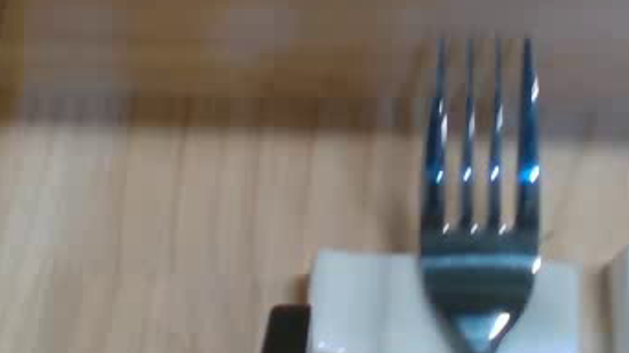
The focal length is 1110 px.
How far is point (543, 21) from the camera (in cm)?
30.2
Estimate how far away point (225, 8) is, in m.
0.31
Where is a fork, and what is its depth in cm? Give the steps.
Pixel: (480, 271)
Endpoints: (422, 273), (534, 273)
Size in pixels = 534 - 422 = 112 px
Actual size ≈ 3.0 cm
Depth = focal length · actual size / size in pixels = 1110 · 3.0 / 112 = 29.7 cm
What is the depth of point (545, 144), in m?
0.34
